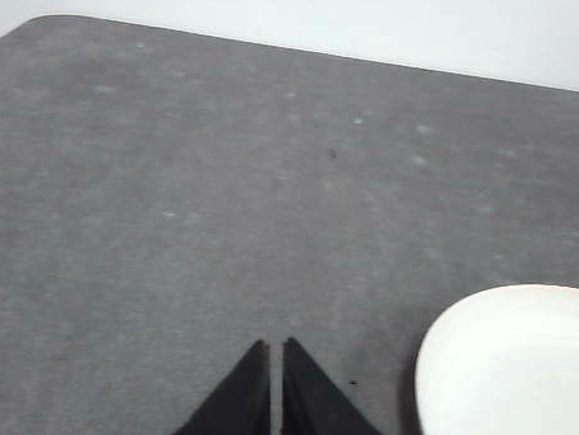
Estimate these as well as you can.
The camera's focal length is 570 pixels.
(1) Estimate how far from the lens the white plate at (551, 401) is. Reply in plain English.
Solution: The camera is 287 mm from the white plate at (551, 401).
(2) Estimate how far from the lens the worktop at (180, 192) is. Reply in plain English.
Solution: The camera is 394 mm from the worktop at (180, 192).
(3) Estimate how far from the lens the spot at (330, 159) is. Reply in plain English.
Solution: The camera is 474 mm from the spot at (330, 159).
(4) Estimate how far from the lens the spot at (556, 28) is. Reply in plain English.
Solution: The camera is 700 mm from the spot at (556, 28).
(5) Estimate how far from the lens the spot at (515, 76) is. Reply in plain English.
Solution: The camera is 736 mm from the spot at (515, 76).
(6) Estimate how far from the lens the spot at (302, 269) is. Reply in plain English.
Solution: The camera is 343 mm from the spot at (302, 269).
